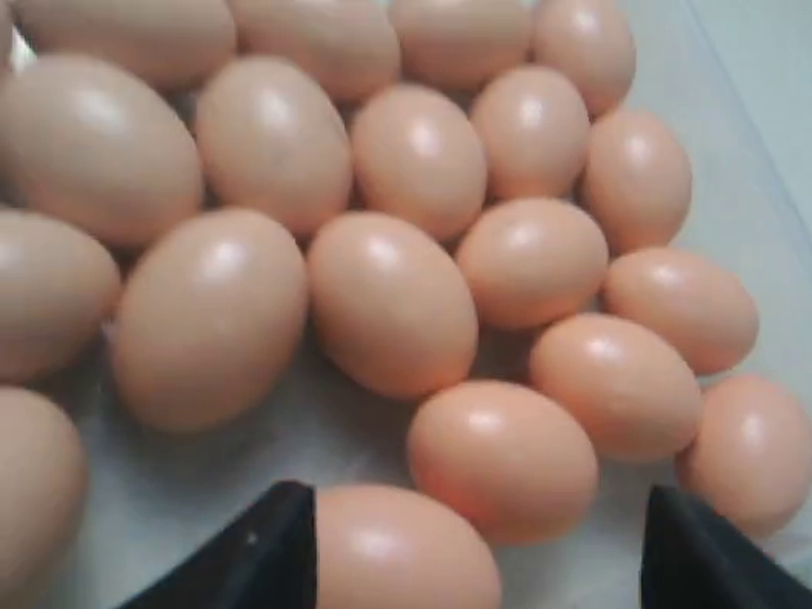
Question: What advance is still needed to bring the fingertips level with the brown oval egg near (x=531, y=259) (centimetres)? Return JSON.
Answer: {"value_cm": 12.0}

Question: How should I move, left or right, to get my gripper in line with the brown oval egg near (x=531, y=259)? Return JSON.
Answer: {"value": "right"}

